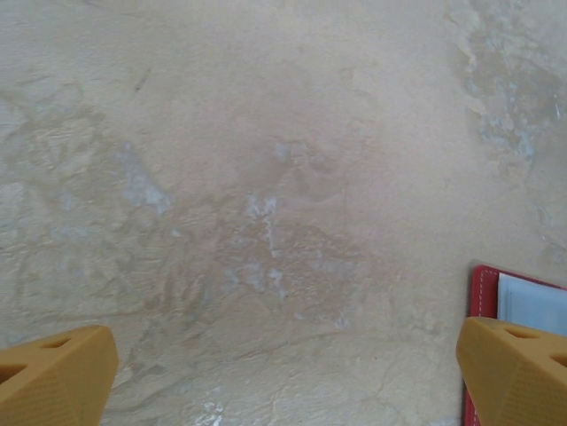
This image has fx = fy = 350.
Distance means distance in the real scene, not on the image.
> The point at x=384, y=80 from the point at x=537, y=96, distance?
Looks like 11.5 centimeters.
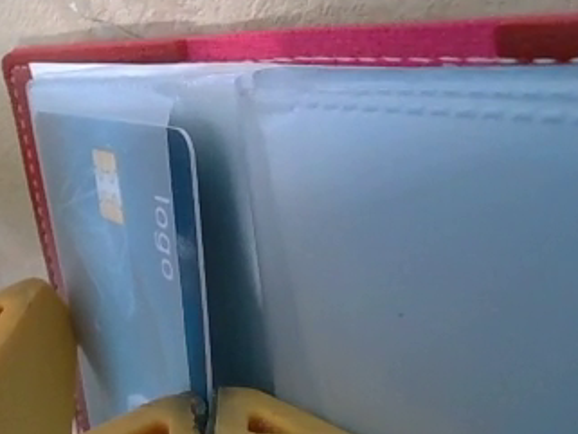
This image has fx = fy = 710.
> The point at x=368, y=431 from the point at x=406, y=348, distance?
Looks like 1.4 centimeters.
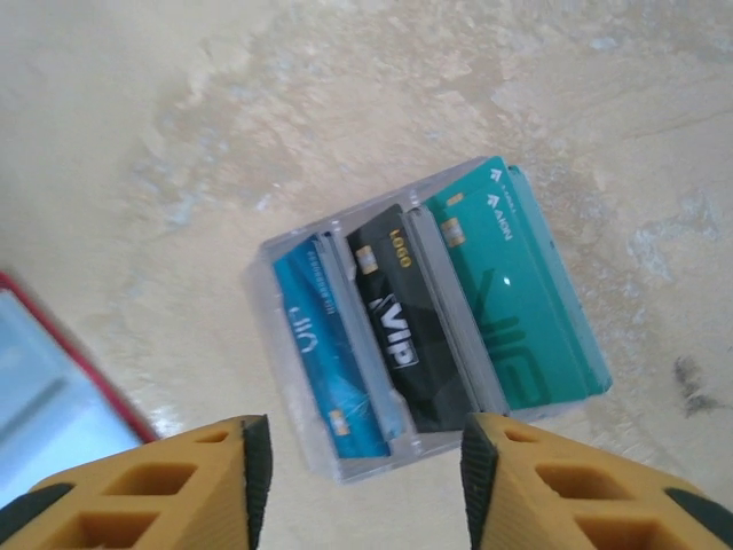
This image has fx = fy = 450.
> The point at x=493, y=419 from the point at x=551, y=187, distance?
Looks like 19.3 centimeters.
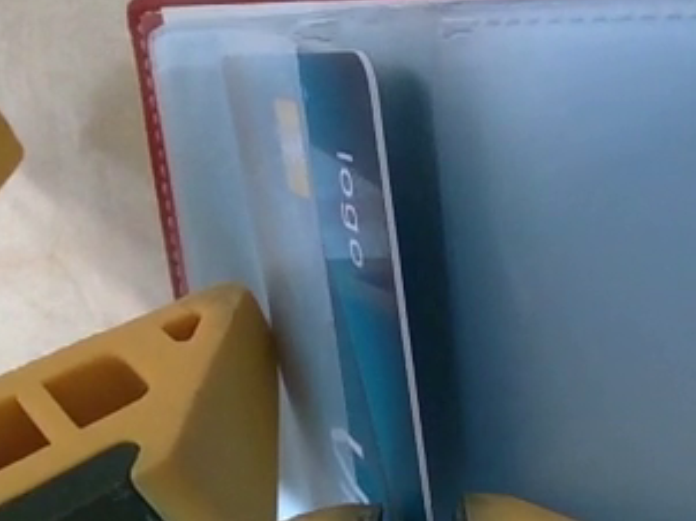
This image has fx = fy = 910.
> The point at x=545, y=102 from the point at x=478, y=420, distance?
Looks like 3.8 centimeters.
